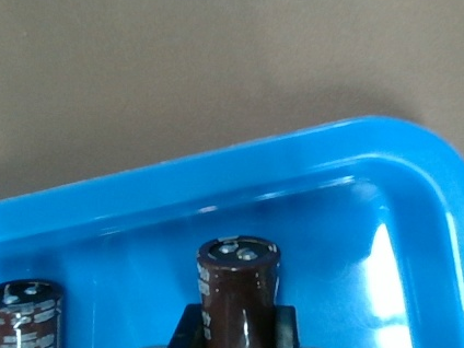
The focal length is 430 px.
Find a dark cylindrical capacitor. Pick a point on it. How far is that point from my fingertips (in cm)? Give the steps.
Where the fingertips would meet: pixel (239, 345), depth ≈ 16.4 cm
Dark cylindrical capacitor: pixel (236, 267), depth ≈ 13.7 cm
Forward = object depth − fingertip depth = 13.7 − 16.4 = -2.7 cm
Right of the fingertips ≈ 0.1 cm
Down from the fingertips ≈ -3.6 cm
Total distance = √(forward² + right² + down²) = √((-2.7)² + 0.1² + (-3.6)²) = 4.5 cm
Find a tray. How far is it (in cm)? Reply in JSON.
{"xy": [368, 203], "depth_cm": 16.4}
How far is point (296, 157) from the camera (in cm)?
13.4
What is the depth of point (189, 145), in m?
0.169
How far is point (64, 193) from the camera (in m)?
0.142
